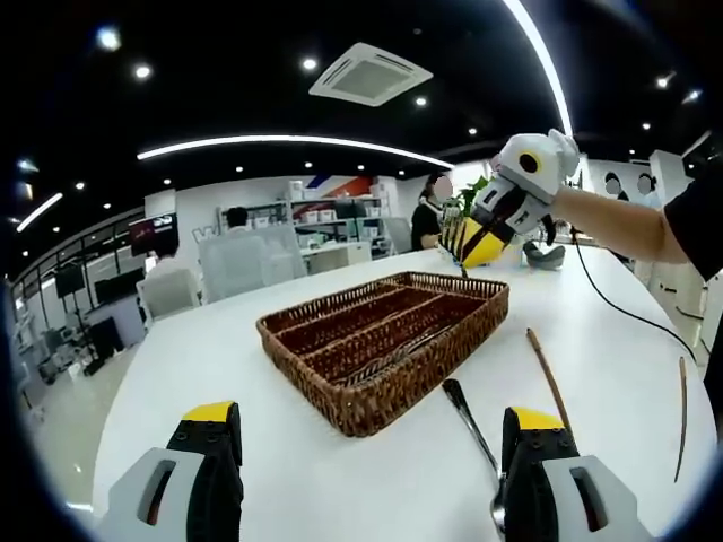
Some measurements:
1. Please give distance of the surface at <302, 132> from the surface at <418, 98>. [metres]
1.92
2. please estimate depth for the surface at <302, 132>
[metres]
3.13
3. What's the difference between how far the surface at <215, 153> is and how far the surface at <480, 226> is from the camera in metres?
2.81
